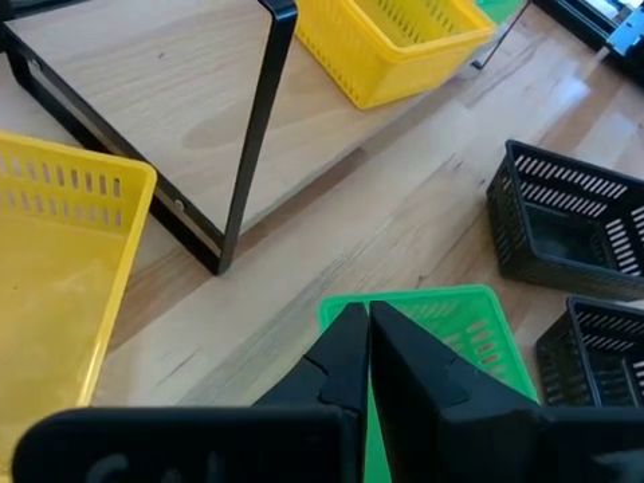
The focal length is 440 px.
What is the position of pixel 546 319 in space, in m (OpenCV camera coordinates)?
(0.178, 0.062, 0.339)

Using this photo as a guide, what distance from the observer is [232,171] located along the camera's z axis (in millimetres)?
264

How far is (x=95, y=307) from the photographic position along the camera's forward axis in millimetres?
240

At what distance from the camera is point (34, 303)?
0.231 metres

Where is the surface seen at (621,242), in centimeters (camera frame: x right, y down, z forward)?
(27.5, 0.1, 39.2)

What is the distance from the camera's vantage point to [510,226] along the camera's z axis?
0.335 m

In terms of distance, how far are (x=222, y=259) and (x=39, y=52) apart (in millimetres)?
170

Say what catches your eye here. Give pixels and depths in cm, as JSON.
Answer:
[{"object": "green basket", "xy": [443, 322], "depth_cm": 27.8}, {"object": "shelf", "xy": [161, 81], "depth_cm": 28.3}]

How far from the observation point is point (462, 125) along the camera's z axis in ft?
1.426

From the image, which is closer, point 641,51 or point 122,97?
point 122,97

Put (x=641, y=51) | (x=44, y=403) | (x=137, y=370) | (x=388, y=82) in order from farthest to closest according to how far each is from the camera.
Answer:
(x=641, y=51)
(x=388, y=82)
(x=137, y=370)
(x=44, y=403)

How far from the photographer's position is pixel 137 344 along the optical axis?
0.787 feet

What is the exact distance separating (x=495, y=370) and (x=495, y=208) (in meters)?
0.161

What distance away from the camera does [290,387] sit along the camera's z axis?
64 mm

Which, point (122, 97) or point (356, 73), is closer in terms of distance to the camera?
point (122, 97)

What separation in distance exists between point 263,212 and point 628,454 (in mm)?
237

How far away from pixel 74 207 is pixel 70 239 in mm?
21

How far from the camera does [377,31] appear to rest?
0.274 m
